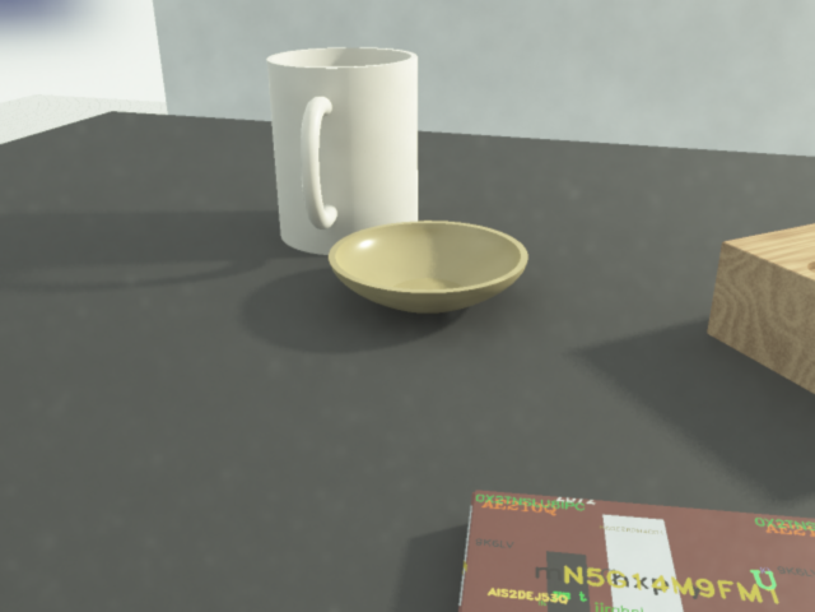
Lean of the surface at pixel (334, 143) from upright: 0°
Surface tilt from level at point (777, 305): 90°
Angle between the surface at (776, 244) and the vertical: 90°
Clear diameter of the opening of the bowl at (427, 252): 9.7 centimeters
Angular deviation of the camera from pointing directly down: 65°
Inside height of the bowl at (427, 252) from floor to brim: 2.3 centimeters
